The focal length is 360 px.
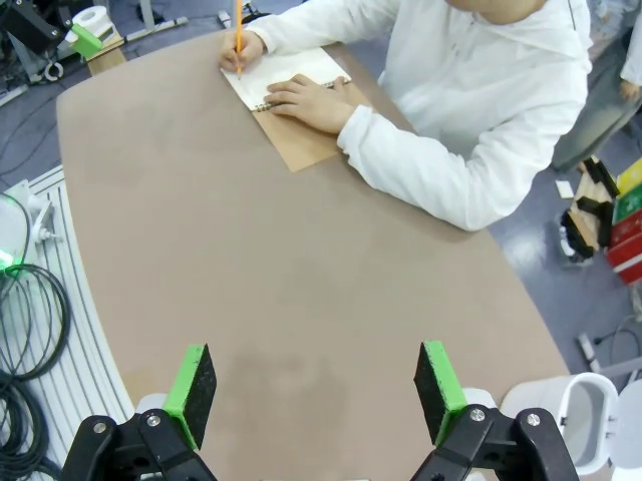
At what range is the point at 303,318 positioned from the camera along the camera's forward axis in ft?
1.549

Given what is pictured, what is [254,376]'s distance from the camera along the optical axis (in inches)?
17.12

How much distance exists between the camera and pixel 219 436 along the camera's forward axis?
398mm

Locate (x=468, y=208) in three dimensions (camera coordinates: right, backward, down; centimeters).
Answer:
(21.9, -50.9, -5.9)

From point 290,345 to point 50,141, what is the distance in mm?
1853

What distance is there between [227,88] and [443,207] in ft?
1.411

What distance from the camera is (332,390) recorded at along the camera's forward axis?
44.2 centimetres

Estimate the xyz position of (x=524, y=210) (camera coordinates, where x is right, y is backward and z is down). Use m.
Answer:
(1.089, -1.744, -0.203)

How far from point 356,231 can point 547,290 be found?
1542 mm

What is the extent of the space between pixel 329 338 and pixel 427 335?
140 millimetres

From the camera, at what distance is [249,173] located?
542mm

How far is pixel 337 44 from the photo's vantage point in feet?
2.274

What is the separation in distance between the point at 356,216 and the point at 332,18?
430 millimetres

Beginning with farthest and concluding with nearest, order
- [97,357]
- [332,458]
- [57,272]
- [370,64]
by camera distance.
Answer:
1. [370,64]
2. [57,272]
3. [97,357]
4. [332,458]

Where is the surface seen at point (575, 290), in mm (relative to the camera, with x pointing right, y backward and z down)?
(1368, -1621, 223)

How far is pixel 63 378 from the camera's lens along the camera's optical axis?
1.663ft

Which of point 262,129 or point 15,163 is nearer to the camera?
point 262,129

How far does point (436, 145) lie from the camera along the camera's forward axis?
1.712ft

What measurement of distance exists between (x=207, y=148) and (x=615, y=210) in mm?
2540

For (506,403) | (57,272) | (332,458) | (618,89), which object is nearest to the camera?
(332,458)

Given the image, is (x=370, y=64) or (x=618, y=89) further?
(x=370, y=64)

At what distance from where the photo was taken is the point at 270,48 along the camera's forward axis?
0.623 meters

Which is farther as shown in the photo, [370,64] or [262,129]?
[370,64]
